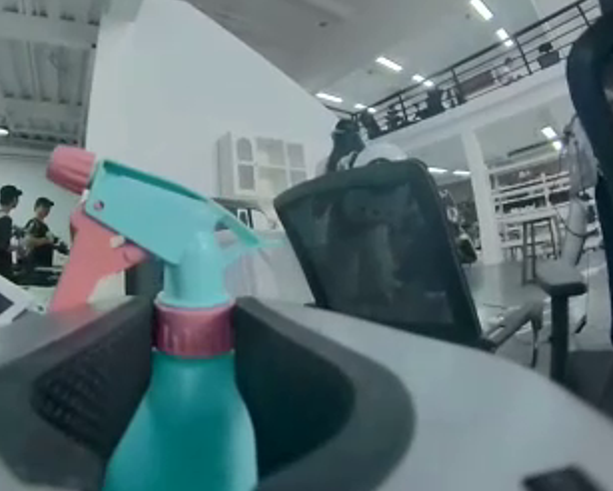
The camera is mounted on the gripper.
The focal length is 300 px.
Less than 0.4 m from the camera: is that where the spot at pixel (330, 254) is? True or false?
False
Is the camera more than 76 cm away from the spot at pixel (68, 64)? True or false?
True
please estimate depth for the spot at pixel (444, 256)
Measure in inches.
Estimated at 21.6 in.
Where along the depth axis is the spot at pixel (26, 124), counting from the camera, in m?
The spot at pixel (26, 124) sits about 2.592 m away.
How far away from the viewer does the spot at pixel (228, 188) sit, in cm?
Close to 274.7 cm.
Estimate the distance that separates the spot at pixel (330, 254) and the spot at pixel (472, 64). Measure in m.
I'd say 6.263 m.
